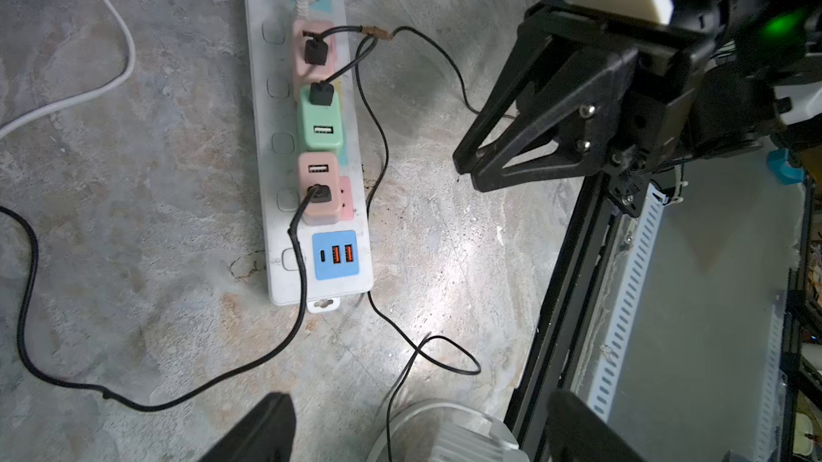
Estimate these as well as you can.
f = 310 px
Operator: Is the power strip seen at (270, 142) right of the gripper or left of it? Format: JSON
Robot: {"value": "left"}
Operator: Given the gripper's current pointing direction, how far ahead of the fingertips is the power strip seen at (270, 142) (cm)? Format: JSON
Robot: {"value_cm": 17.1}
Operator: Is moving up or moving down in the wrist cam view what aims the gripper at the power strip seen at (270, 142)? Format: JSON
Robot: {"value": "up"}
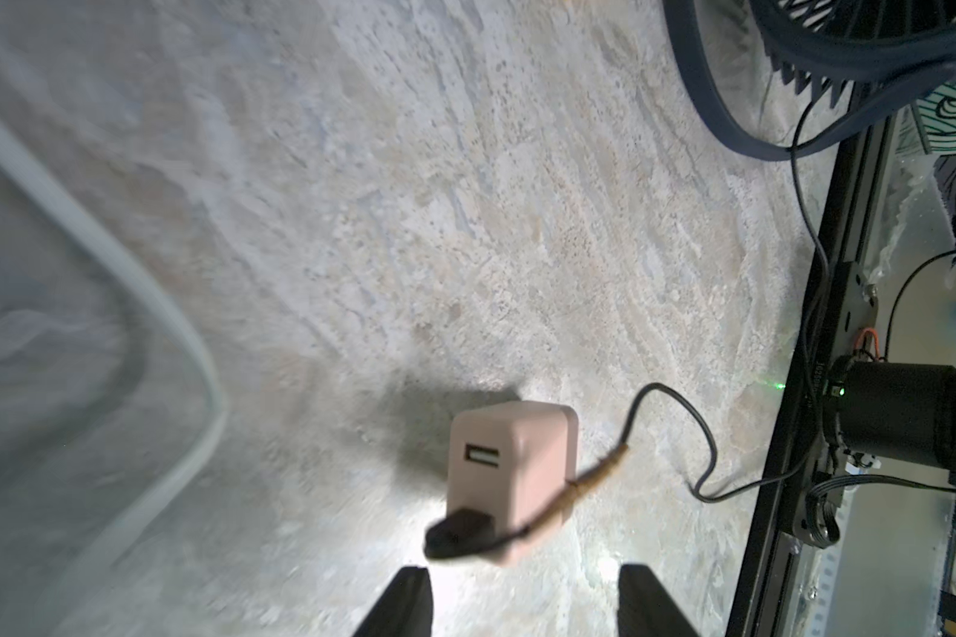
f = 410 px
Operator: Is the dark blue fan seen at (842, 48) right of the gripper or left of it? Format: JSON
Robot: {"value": "right"}
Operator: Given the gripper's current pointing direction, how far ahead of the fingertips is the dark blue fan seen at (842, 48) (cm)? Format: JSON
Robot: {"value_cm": 14.5}
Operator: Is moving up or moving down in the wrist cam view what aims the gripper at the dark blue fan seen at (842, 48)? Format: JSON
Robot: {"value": "up"}
